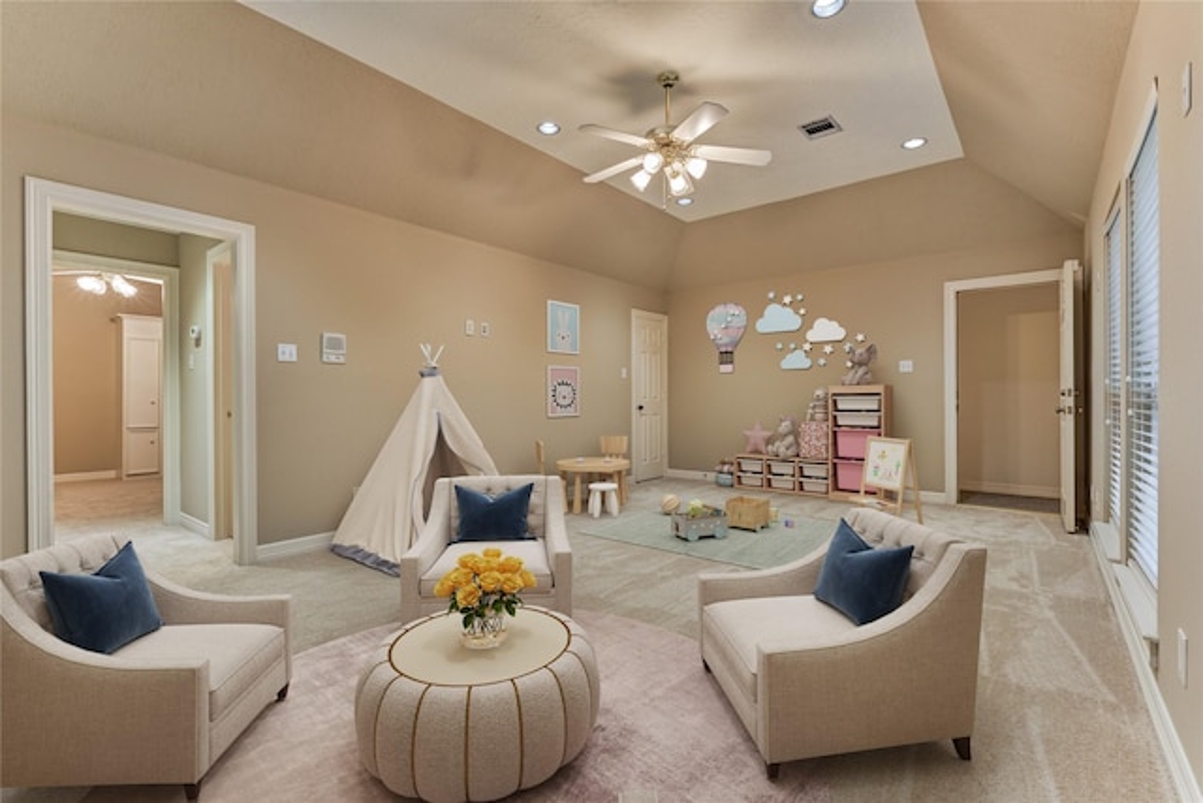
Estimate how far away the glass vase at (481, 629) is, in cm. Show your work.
Endpoints: (462, 631), (507, 631)
True size: about 14.9 cm
Size in pixels = 507 - 462 = 45 px
Focal length: about 570 px
Distance from the camera = focal length * true size / size in pixels = 570 * 14.9 / 45 = 188.7 cm
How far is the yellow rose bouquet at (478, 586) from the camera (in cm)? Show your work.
Endpoints: (462, 627), (525, 565)
True size: about 29.0 cm
Size in pixels = sqrt((525 - 462)^2 + (627 - 565)^2) = 88 px
Distance from the camera = focal length * true size / size in pixels = 570 * 29.0 / 88 = 187.8 cm
